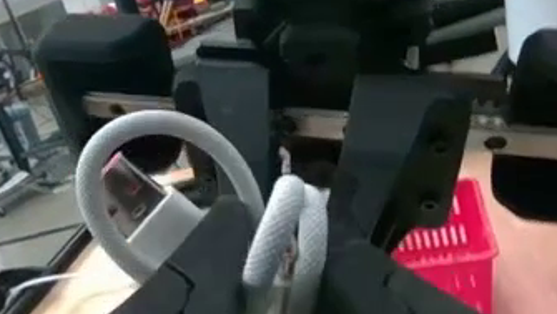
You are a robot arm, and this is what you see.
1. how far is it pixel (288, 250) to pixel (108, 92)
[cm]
10.7
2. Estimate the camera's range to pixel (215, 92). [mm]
169
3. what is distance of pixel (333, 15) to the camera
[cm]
17.3
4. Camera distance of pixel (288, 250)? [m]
0.087
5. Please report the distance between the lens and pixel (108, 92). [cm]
17.1
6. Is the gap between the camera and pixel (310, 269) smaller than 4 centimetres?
No.
